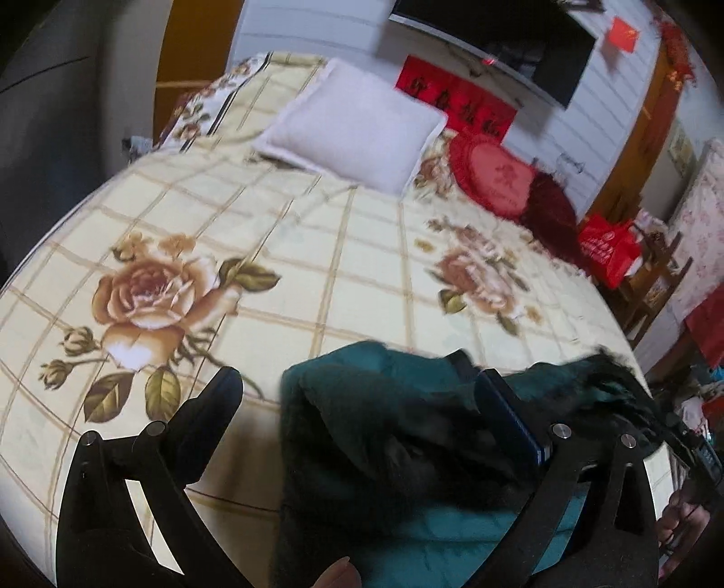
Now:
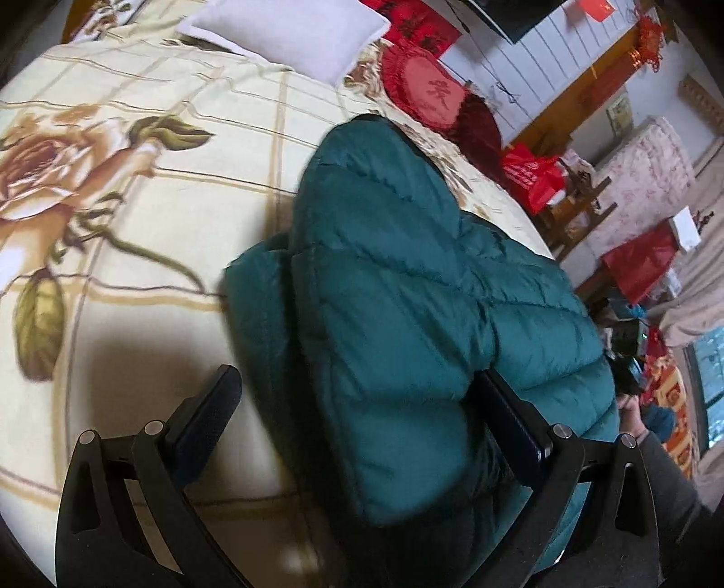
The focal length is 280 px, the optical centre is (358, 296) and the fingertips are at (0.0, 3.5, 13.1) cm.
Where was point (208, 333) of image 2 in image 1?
[262, 421]
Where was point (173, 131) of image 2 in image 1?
[251, 275]
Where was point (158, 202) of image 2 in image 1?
[240, 337]
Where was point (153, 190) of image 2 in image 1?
[237, 327]
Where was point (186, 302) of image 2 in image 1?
[252, 403]
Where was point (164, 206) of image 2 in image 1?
[243, 341]
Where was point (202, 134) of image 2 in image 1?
[272, 277]
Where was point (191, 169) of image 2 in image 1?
[263, 309]
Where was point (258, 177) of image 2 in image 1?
[311, 315]
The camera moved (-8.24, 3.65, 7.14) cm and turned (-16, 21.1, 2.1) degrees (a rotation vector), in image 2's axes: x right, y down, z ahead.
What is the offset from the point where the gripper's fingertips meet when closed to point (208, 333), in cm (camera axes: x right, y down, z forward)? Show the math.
Same point in image 1: (262, 421)
Lens distortion: noticeable, but triangulation still works here
Without the rotation = (262, 421) rotated by (16, -21.1, -2.1) degrees = (144, 357)
Shift in x = 144 - 208 = -64 px
Pixels from centre = 144 - 358 = -214 px
Depth = (focal length · move right - pixels from centre · move ahead) / shift = (280 · (-8.24) - (-214) · 7.14) / (-64) = (-2307.2 - (-1527.96)) / (-64) = -779.24 / (-64) = 12.2 cm
Right of the camera ≈ -7.3 cm
Down from the camera ≈ 1.8 cm
From the fingertips = (right, down, depth) - fingertips = (-7.3, 1.8, 12.2) - (0.0, 3.5, 13.1) = (-7.3, -1.7, -0.9) cm
Between the fingers? no
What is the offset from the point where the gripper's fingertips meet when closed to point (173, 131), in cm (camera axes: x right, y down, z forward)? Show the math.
Same point in image 1: (251, 275)
Lens distortion: too large to triangulate
Depth by eye ≈ 16.0 cm
Right of the camera ≈ -15.0 cm
Down from the camera ≈ -13.4 cm
From the fingertips = (right, down, depth) - fingertips = (-15.0, -13.4, 16.0) - (0.0, 3.5, 13.1) = (-15.0, -16.9, 2.9) cm
Between the fingers? no
